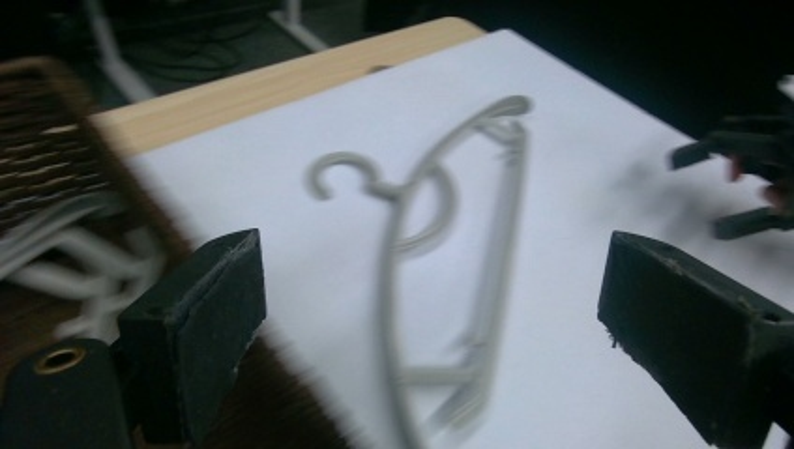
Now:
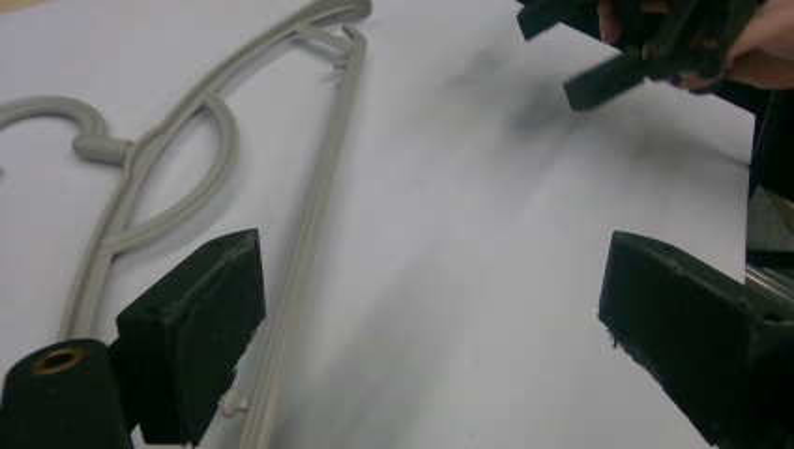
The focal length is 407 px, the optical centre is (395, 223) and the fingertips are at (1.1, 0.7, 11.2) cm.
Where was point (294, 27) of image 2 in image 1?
[481, 117]
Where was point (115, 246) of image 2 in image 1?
[398, 247]
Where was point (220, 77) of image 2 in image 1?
[440, 149]
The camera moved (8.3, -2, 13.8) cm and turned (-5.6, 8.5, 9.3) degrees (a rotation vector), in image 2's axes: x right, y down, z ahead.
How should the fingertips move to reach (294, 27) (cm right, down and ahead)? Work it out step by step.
Match in image 1: (481, 117)
Lens distortion: small
Corrected for the turn = (481, 117) rotated by (5.6, -8.5, -9.3) degrees = (400, 68)
Shift in x = 400 − 294 = 106 px
Pixels from centre = 400 − 395 = 5 px
Depth = (focal length × move right − pixels from centre × move ahead) / shift = (407 × 8.3 − 5 × 13.8) / 106 = (3378.1 − 69) / 106 = 3309.1 / 106 = 31.2 cm
Right of the camera ≈ -7.7 cm
Down from the camera ≈ -15.2 cm
From the fingertips = (right, down, depth) − fingertips = (-7.7, -15.2, 31.2) − (1.1, 0.7, 11.2) = (-8.8, -15.9, 20.0) cm
Would the fingertips close on that exact spot? no
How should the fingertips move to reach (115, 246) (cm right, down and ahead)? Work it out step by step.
Match in image 1: (398, 247)
Lens distortion: small
Corrected for the turn = (398, 247) rotated by (5.6, -8.5, -9.3) degrees = (338, 211)
Shift in x = 338 − 115 = 223 px
Pixels from centre = 338 − 395 = -57 px
Depth = (focal length × move right − pixels from centre × move ahead) / shift = (407 × 8.3 − (-57) × 13.8) / 223 = (3378.1 − (-786.6)) / 223 = 4164.7 / 223 = 18.7 cm
Right of the camera = (x − centre x) × depth / focal length = (115 − 395) × 18.7 / 407 = -12.9 cm
Down from the camera = (y − centre y) × depth / focal length = (246 − 223) × 18.7 / 407 = 1.1 cm
From the fingertips = (right, down, depth) − fingertips = (-12.9, 1.1, 18.7) − (1.1, 0.7, 11.2) = (-14.0, 0.4, 7.5) cm
Would the fingertips close on that exact spot? no
